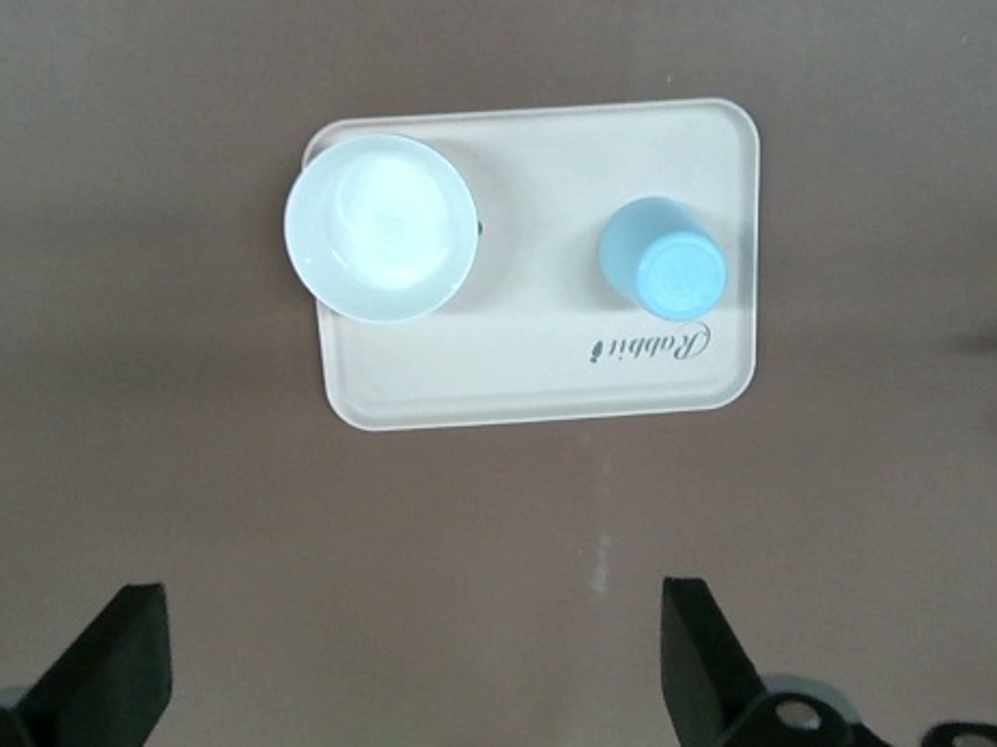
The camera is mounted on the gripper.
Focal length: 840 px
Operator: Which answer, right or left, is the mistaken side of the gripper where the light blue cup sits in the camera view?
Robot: left
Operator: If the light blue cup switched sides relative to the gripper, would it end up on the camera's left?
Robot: yes
